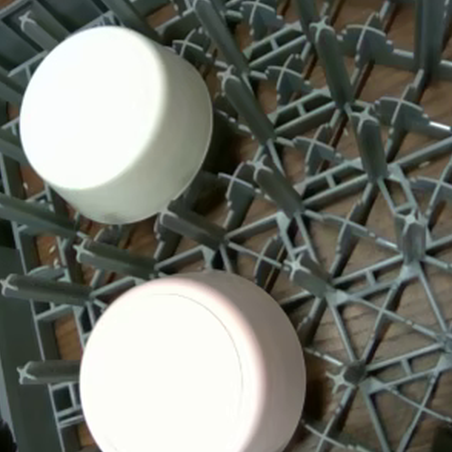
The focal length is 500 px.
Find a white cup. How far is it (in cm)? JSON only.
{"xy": [116, 114], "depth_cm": 26.6}
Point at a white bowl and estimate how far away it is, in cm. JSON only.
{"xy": [191, 365], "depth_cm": 22.7}
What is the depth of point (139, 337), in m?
0.238
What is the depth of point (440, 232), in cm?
27.6
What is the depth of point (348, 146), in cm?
30.8
